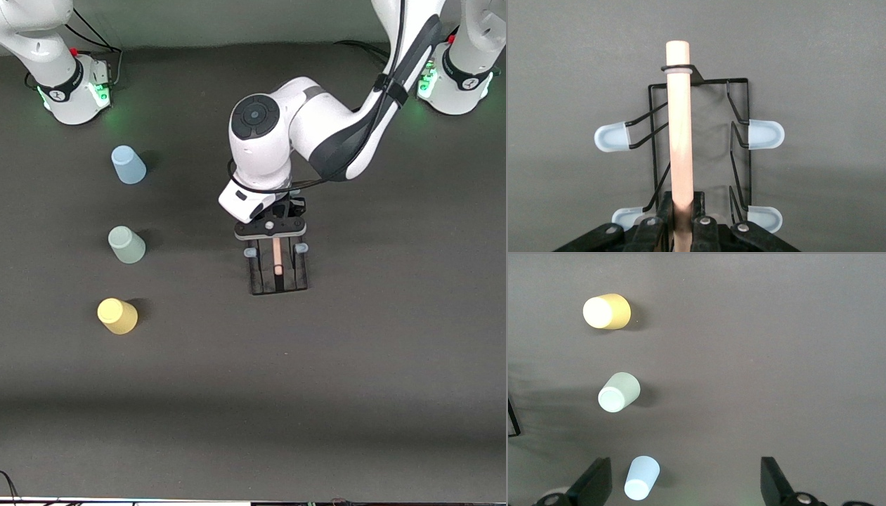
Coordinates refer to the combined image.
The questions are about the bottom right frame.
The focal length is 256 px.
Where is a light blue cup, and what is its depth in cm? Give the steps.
Pixel: (642, 478)
Opposite edges: (630, 498), (651, 457)
Size in the image = sqrt((651 - 630)^2 + (498 - 457)^2) = 46 px
True size ≈ 10.4 cm
Distance from the camera = focal length * true size / size in the image = 256 * 10.4 / 46 = 57.9 cm
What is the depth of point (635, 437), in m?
0.636
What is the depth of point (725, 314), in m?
0.546
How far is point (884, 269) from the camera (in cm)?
51.0
